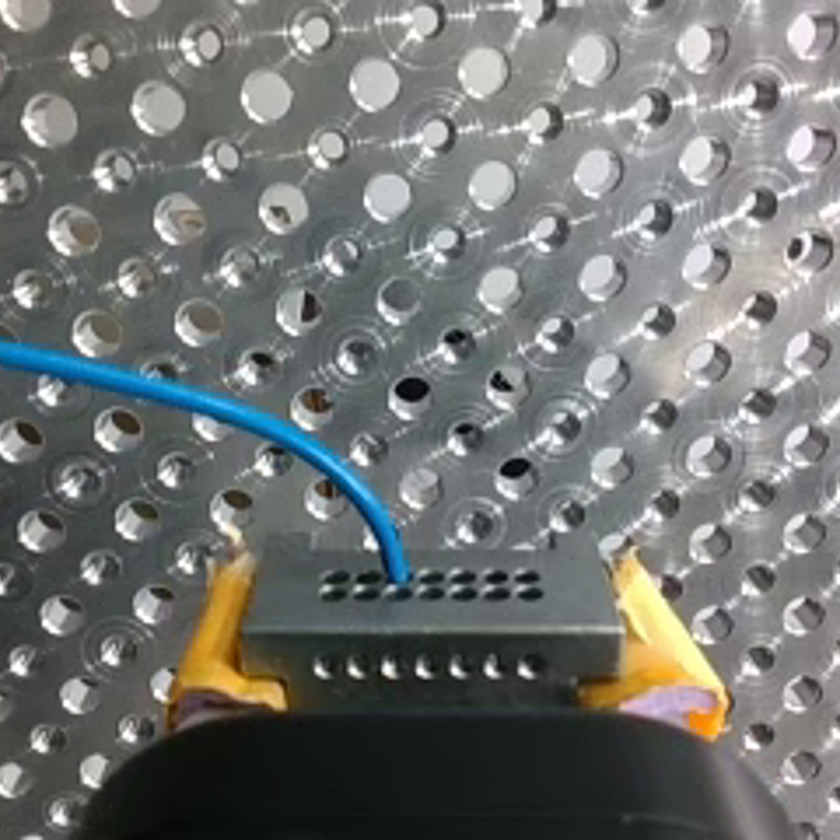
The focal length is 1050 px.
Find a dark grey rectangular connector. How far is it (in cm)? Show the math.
Position in the image: (495, 635)
Edge pixels: (247, 621), (621, 640)
Size in pixels = √((621 − 247)² + (640 − 621)²) = 374 px
True size ≈ 4.3 cm
Distance = focal length × true size ÷ size in pixels = 1050 × 4.3 ÷ 374 = 12.1 cm
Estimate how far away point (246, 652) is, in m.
0.121
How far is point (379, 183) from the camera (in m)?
0.200
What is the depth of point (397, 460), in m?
0.219
